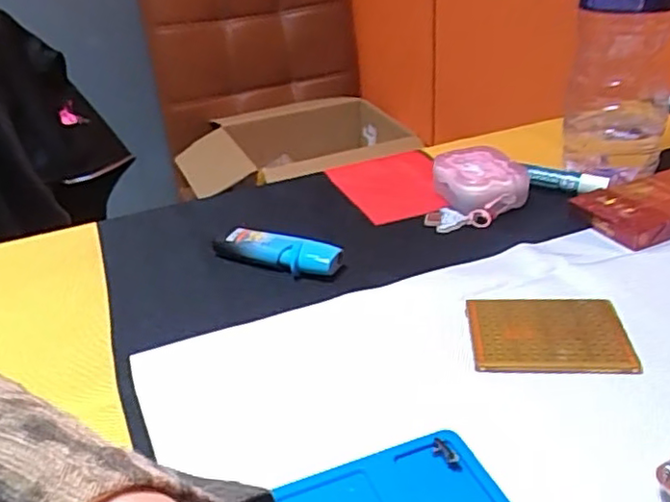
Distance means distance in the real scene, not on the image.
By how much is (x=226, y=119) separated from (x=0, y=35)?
49.6 cm

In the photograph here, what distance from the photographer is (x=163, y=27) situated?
125.0 centimetres

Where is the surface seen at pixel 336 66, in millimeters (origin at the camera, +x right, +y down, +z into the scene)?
(3, -378, 1348)

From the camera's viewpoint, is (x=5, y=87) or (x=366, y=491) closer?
(x=366, y=491)

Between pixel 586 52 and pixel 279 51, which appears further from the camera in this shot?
pixel 279 51

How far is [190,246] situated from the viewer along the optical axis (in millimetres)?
432

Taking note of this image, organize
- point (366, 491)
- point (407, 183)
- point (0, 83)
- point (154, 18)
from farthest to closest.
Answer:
point (154, 18)
point (0, 83)
point (407, 183)
point (366, 491)

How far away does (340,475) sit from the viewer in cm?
25.3

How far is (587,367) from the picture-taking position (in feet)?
0.98

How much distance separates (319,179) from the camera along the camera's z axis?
0.51 meters

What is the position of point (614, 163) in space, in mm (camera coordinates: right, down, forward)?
(197, -62, 464)

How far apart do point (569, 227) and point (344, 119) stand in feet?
2.93

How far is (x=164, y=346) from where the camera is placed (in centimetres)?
33.3

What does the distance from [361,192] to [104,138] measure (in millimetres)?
549

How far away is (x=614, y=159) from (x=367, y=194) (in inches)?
6.93

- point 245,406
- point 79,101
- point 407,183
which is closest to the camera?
point 245,406

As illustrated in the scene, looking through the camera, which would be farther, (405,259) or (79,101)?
(79,101)

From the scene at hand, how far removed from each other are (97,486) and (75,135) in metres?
0.81

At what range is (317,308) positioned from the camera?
1.179 feet

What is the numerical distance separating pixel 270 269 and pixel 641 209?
230 millimetres

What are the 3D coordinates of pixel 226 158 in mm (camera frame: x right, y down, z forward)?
(-182, -157, 1106)

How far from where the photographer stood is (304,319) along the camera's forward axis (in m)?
0.36

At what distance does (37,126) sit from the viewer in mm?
818
